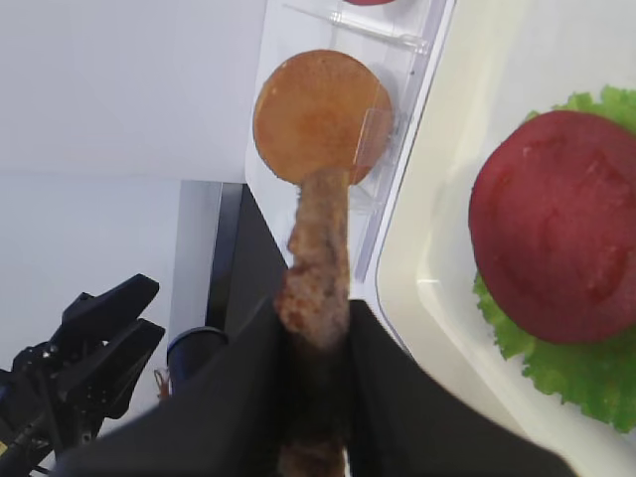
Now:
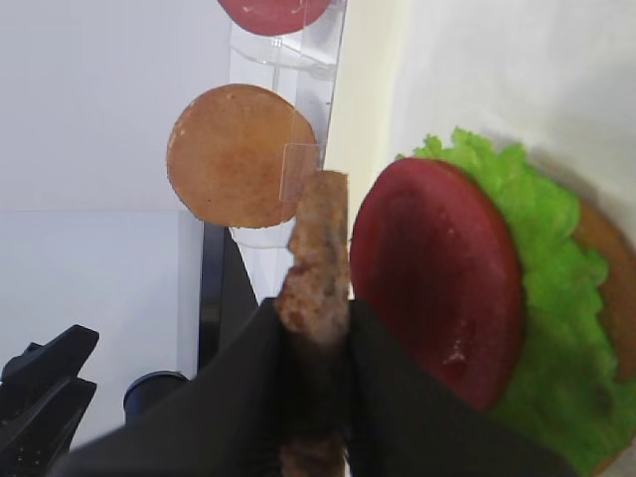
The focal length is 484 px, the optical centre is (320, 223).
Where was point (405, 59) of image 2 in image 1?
[519, 30]
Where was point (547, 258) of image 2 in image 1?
out of view
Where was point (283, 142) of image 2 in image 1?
[363, 108]
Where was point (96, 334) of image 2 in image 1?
[157, 285]
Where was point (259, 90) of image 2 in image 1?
[347, 58]
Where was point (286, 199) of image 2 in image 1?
[360, 162]
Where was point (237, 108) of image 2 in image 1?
[325, 72]
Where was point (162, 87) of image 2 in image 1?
[193, 56]
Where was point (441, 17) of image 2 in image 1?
out of view
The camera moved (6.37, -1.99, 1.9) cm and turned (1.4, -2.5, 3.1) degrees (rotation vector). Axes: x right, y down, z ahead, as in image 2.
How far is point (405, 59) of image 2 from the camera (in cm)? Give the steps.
Match in image 1: (519, 30)
Lens distortion: small
Corrected for the turn = (519, 30) rotated by (-1.4, 2.5, -3.1) degrees = (531, 29)
Shift in x = 531 - 405 = 126 px
Pixels from centre = 531 - 320 = 211 px
Depth = (focal length * move right - pixels from centre * move ahead) / shift = (484 * 6.37 - 211 * 1.9) / 126 = (3083.08 - 400.9) / 126 = 2682.18 / 126 = 21.3 cm
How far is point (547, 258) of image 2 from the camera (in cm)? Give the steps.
Match in image 1: out of view, so can't triangulate
Depth ~ 11.6 cm
